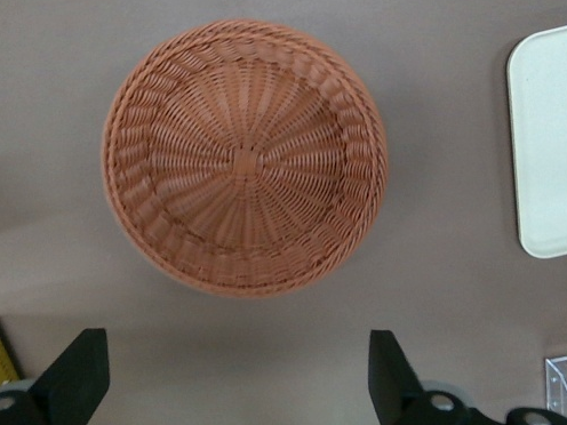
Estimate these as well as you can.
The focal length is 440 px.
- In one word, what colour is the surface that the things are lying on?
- grey
- What depth would a depth sensor at the camera report for the spot at x=313, y=184 (centimeters)? Use a full sentence.
- In this image, the depth of the spot at x=313, y=184 is roughly 50.3 cm.
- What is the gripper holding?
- nothing
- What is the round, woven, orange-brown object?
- a wicker basket
- How far apart, point to point, are the basket at x=246, y=157 and the spot at x=477, y=184 (centimeters)? Use a full sentence.
- A straight line from the basket at x=246, y=157 to the spot at x=477, y=184 would be 27.2 cm long.
